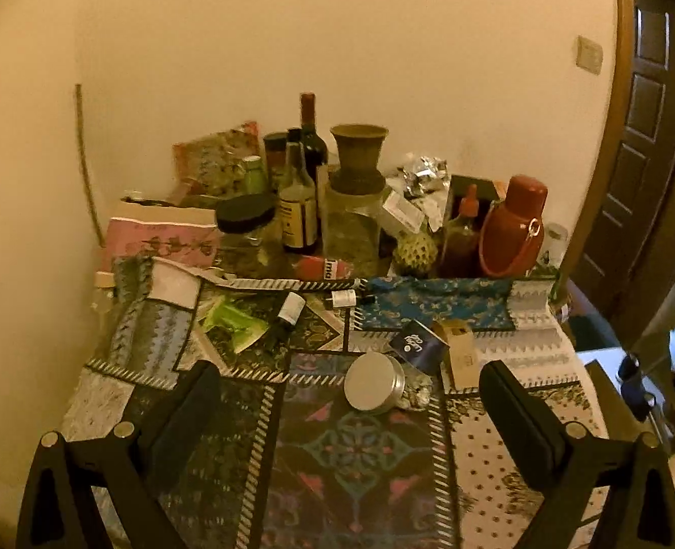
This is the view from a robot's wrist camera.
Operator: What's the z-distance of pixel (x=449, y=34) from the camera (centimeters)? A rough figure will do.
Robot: The camera is 46 cm from pixel (x=449, y=34).
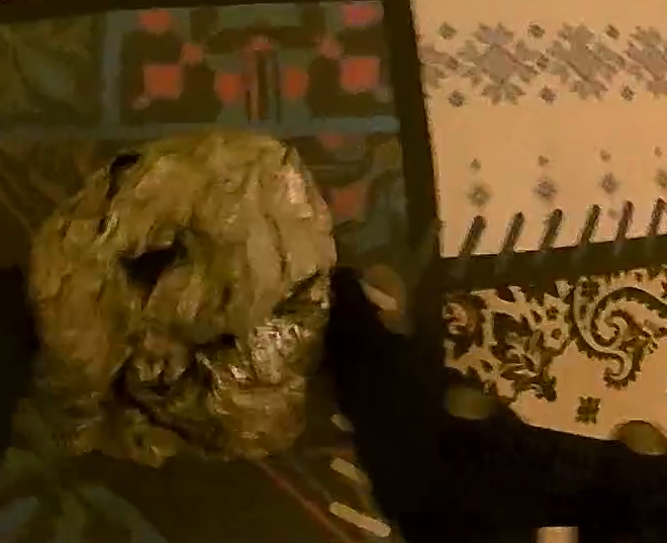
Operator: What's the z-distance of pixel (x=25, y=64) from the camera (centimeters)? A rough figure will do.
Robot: The camera is 11 cm from pixel (x=25, y=64).
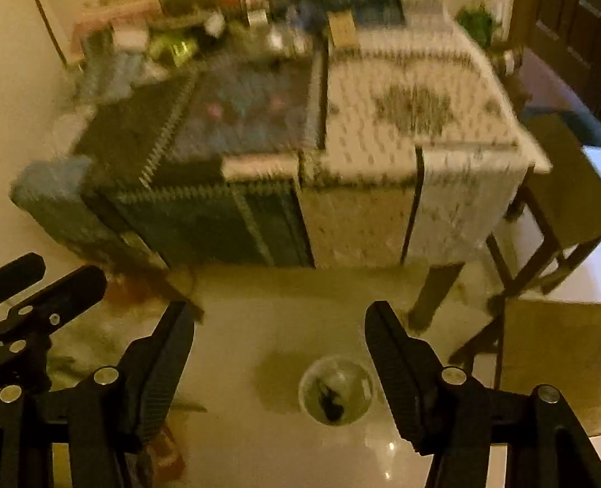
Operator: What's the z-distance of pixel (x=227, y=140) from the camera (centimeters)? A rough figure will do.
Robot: The camera is 38 cm from pixel (x=227, y=140).
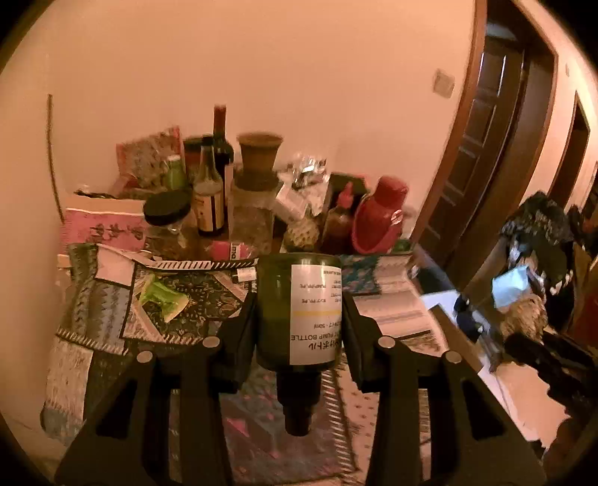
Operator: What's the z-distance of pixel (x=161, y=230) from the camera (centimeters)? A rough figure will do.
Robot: The camera is 33 cm from pixel (x=161, y=230).
